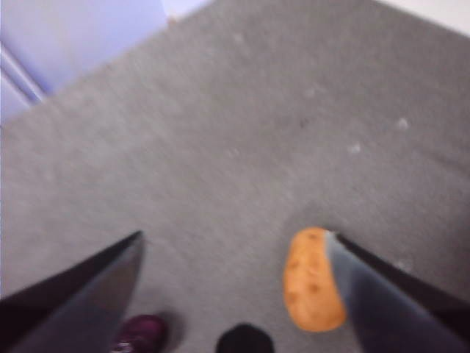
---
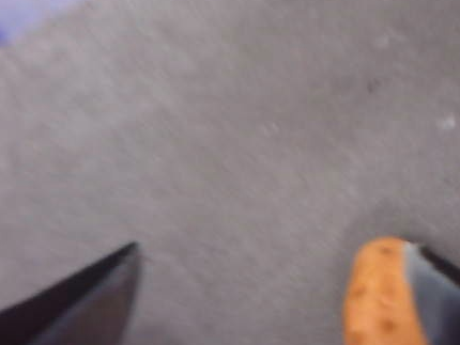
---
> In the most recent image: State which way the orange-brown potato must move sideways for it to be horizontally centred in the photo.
left
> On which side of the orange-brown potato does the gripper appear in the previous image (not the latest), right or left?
left
